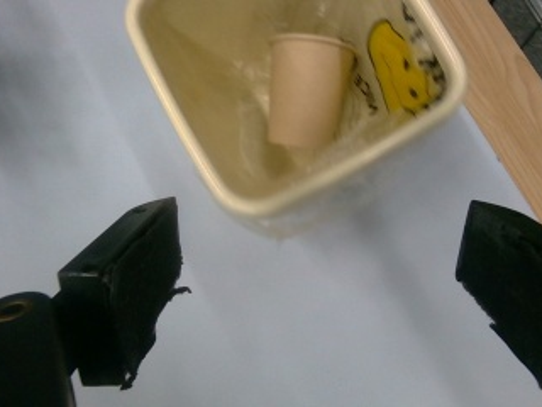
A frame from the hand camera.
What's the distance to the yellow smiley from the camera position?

about 247 mm

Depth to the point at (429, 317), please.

about 324 mm

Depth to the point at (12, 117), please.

about 363 mm

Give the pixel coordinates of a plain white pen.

I can't spot any plain white pen.

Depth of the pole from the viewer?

I can't see the pole here.

